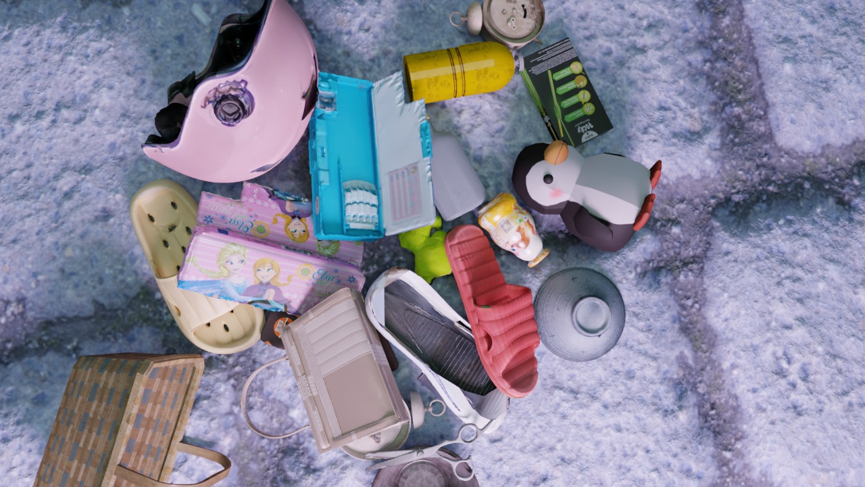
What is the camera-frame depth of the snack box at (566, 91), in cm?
90.5
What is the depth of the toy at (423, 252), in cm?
86.9
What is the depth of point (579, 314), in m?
0.841
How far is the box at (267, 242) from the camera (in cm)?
80.0
